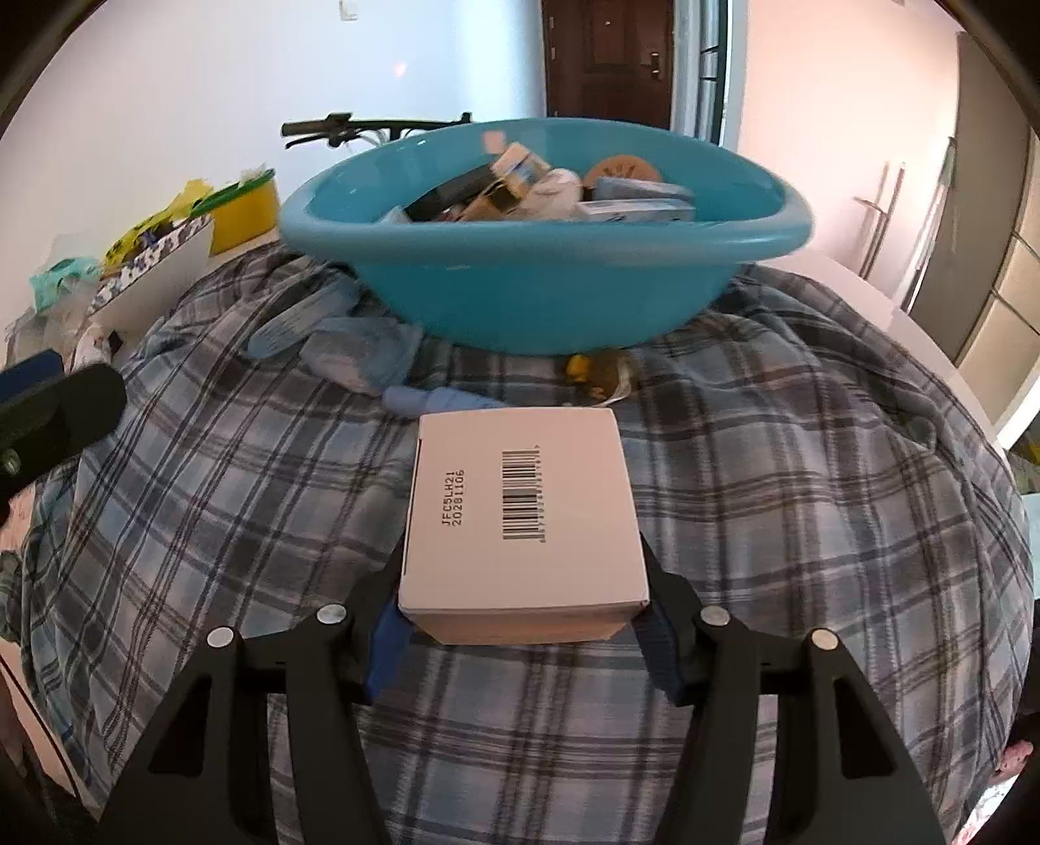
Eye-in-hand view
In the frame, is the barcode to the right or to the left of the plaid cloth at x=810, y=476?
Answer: left
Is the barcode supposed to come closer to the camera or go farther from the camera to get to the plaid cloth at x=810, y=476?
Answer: farther
